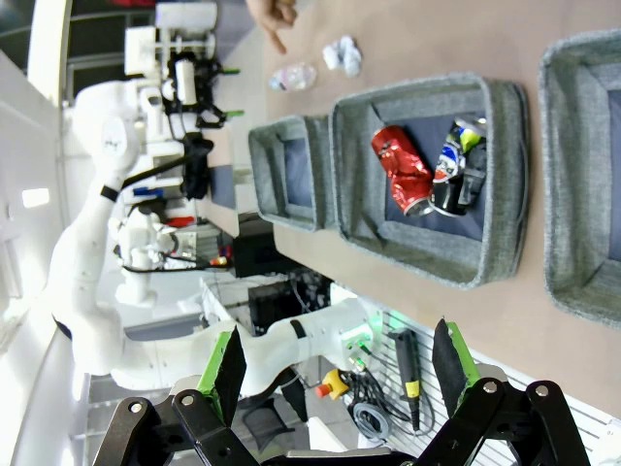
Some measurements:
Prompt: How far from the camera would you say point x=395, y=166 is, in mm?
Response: Approximately 465 millimeters.

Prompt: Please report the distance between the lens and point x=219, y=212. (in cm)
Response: That's 206.4 centimeters.

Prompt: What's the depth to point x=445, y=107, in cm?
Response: I'd say 40.9 centimeters.

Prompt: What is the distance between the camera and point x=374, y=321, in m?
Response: It's roughly 0.867 meters from the lens.

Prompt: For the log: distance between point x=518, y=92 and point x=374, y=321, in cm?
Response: About 66.8 centimeters apart.

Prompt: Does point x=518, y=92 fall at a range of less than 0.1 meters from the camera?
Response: no

